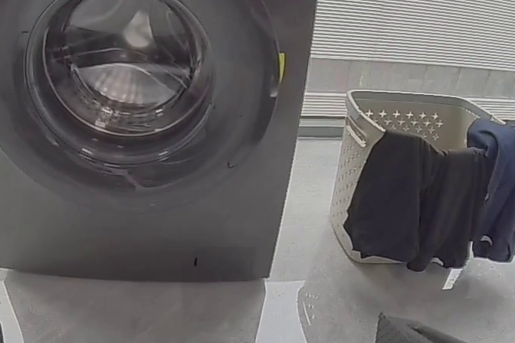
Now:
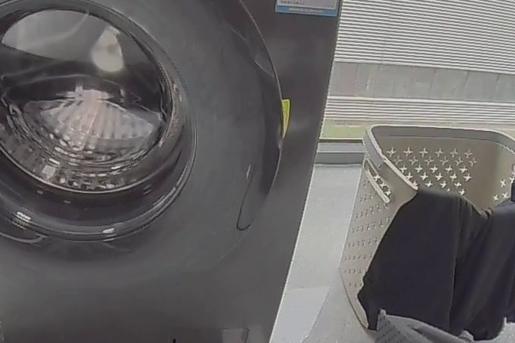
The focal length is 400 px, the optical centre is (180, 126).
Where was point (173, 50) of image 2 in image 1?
[204, 17]
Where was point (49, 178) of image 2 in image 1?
[101, 125]
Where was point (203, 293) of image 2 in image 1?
[220, 214]
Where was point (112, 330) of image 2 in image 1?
[145, 252]
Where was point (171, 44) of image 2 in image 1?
[203, 13]
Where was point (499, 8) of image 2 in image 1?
out of view
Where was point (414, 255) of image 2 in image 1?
[386, 185]
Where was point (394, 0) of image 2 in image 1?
out of view
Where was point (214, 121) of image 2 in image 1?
[232, 68]
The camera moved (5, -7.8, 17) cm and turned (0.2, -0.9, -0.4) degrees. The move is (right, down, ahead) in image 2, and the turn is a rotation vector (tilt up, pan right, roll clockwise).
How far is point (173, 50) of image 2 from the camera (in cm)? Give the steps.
Same point in image 1: (204, 17)
Lens distortion: small
With the camera's turn undone = (204, 17) rotated by (-0.2, 0.9, 0.4) degrees = (211, 19)
Disparity in x = 211 - 173 = 38 px
Pixels from centre = 211 - 180 = 31 px
Depth = (focal length × move right - pixels from centre × move ahead) / disparity = (400 × 5 - 31 × 17) / 38 = (2000 - 527) / 38 = 1473 / 38 = 38.8 cm
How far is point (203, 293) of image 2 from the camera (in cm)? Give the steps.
Same point in image 1: (220, 214)
Lens distortion: too large to triangulate
Estimated depth ≈ 55.6 cm
